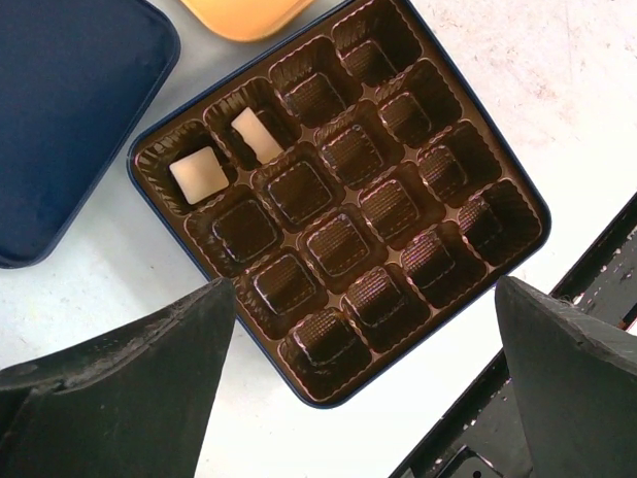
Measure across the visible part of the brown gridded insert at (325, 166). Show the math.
True size ≈ 18.2 cm
Opposite edges: (251, 65), (441, 323)
Size in pixels = sqrt((441 - 251)^2 + (323 - 65)^2) = 320 px
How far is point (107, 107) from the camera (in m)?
0.280
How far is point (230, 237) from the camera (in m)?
0.288
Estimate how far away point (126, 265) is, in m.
0.283
